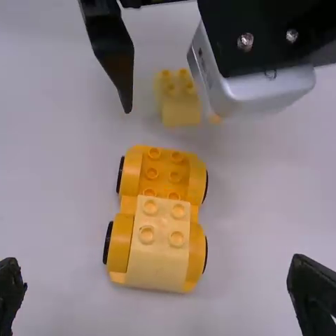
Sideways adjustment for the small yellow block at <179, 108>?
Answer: 2.0 cm right
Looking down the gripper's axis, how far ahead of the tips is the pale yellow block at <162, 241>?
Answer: ~4.8 cm
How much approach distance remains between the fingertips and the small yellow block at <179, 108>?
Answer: ~15.8 cm
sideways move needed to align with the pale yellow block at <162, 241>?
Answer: 0.4 cm right
